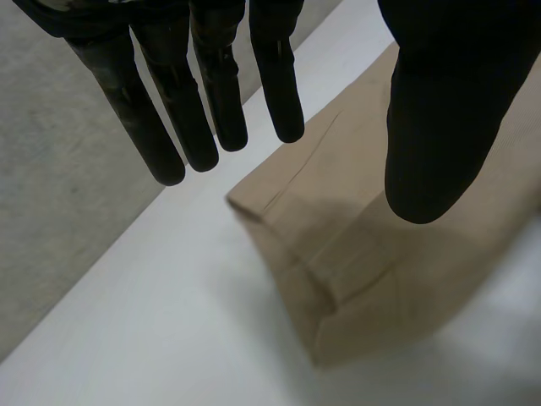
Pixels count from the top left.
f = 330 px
Could you tell me how far apart pixel (183, 305) and pixel (320, 17) really are? In centimeters, please. Roughly is fine.
My estimate is 68 cm.
depth check: pixel (240, 274) vs pixel (314, 101), which is farther
Pixel (314, 101) sits farther back.
Less than 30 cm from the camera: is that where pixel (320, 17) is?
No
Could you check if pixel (256, 381) is closer to the camera than 50 cm?
Yes
Pixel (42, 289) closer than pixel (183, 305)?
No
